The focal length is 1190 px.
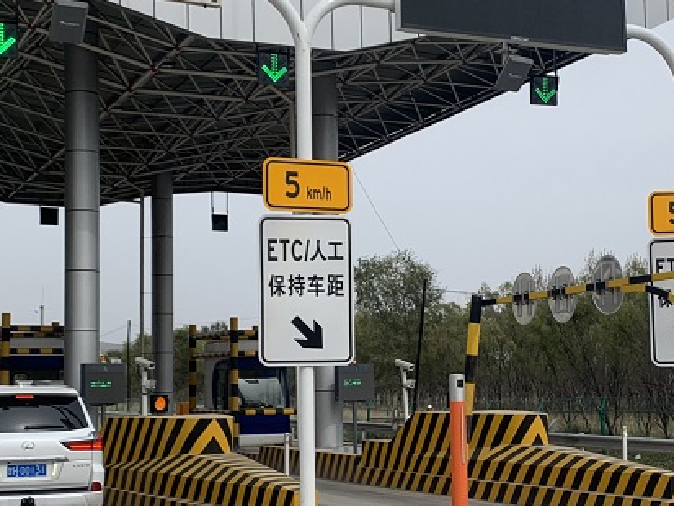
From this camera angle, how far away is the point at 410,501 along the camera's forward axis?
1921 centimetres

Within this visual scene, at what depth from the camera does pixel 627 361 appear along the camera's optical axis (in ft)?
120

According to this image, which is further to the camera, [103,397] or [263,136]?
[263,136]

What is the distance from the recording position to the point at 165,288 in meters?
42.2

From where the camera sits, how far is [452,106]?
3383 cm

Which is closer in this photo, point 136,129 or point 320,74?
point 320,74

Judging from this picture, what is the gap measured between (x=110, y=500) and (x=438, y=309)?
3573 centimetres

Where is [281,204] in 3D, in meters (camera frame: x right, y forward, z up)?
(-0.58, 12.61, 0.51)

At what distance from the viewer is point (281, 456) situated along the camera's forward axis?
27074mm

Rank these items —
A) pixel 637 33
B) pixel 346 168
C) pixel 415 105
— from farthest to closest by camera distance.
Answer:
1. pixel 415 105
2. pixel 637 33
3. pixel 346 168

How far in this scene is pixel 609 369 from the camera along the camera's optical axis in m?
36.5

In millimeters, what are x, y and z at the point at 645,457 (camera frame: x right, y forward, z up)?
(7550, 28825, -5012)

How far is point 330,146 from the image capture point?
30371mm

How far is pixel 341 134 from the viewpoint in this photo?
1513 inches

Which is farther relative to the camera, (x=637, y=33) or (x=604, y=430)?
(x=604, y=430)

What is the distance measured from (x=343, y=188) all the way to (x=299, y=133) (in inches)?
45.4

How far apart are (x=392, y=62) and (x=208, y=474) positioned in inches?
640

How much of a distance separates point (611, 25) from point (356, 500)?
8778 mm

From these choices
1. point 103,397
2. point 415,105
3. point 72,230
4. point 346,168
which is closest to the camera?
point 346,168

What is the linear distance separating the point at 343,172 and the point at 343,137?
26.3 meters

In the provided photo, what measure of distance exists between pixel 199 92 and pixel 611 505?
1960cm

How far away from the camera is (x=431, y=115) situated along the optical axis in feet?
116

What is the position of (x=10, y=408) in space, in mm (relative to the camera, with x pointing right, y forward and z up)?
(-3804, 13905, -1821)
